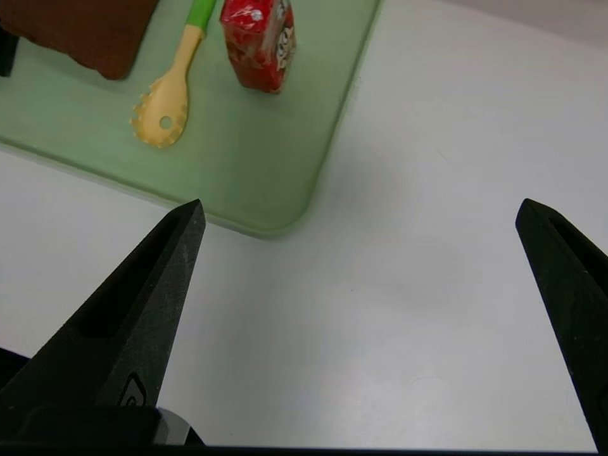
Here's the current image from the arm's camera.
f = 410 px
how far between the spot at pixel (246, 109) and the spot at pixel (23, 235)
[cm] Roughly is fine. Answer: Looks like 20 centimetres.
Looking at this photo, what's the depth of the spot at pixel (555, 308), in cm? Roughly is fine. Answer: Somewhere near 10 centimetres.
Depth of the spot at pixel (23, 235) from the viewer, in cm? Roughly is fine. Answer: Around 33 centimetres.
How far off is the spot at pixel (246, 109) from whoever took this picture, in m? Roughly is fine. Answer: 0.32 metres, roughly.
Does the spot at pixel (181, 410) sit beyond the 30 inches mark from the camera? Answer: No
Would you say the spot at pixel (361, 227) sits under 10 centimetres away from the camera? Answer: No
